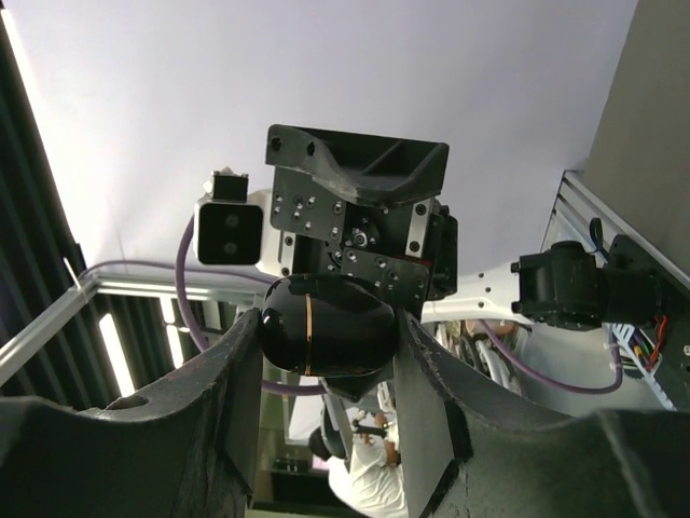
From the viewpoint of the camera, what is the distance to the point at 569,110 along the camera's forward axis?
0.661 meters

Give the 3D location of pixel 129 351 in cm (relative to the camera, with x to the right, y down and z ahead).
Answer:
(-144.3, 59.6, 281.6)

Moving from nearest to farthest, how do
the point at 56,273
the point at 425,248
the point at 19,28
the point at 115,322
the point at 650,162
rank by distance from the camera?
the point at 425,248 → the point at 650,162 → the point at 19,28 → the point at 56,273 → the point at 115,322

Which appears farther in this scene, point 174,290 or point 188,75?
point 174,290

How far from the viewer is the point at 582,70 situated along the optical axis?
62.8cm

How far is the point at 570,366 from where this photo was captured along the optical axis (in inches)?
25.99

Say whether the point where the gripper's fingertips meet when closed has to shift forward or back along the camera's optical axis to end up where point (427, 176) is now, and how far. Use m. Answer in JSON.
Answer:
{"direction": "forward", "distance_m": 0.028}

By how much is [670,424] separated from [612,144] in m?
0.667

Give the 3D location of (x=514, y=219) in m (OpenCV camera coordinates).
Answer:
(0.310, -0.078, 0.769)

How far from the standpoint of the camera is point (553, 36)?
608 mm

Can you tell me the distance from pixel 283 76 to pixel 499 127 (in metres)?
0.359

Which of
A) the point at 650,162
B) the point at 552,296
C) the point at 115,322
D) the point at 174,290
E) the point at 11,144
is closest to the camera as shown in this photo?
the point at 552,296

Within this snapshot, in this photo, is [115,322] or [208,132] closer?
[208,132]

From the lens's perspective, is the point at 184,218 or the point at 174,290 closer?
the point at 184,218

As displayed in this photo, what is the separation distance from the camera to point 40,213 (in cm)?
191.4

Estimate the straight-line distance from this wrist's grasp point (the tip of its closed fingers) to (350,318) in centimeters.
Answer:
1.8

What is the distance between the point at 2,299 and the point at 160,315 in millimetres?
1264

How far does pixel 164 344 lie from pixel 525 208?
3037 mm

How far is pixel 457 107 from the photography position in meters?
0.674

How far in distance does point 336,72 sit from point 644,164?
0.443 metres

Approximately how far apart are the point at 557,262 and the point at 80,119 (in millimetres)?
786

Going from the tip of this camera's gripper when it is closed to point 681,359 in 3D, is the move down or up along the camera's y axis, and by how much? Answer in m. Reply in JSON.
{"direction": "down", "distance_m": 0.077}

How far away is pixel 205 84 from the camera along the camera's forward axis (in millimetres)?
683

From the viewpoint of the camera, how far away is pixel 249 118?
0.706 m

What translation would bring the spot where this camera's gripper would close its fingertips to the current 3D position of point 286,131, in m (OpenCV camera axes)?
(-0.027, -0.089, 0.074)

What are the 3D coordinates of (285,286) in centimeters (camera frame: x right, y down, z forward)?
(-2.0, 0.8, 14.3)

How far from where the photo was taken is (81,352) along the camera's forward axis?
2391mm
